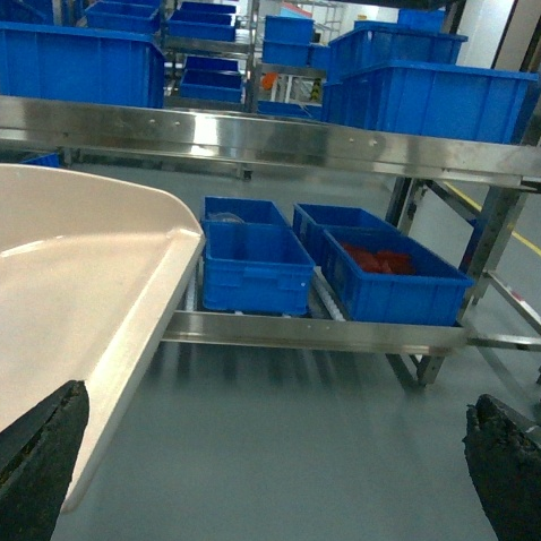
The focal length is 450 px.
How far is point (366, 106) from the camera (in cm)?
118.0
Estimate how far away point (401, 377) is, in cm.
172.0
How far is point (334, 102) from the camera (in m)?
1.475
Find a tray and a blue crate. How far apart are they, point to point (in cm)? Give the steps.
Tray: pixel (93, 255), depth ≈ 31.1 cm
Blue crate: pixel (266, 285), depth ≈ 137.1 cm
Difference across the image ≈ 21.6 cm
Depth difference = 137.1 − 31.1 = 106.0 cm
Distance = √(difference across the image² + depth difference²) = √(21.6² + 106.0²) = 108.2 cm
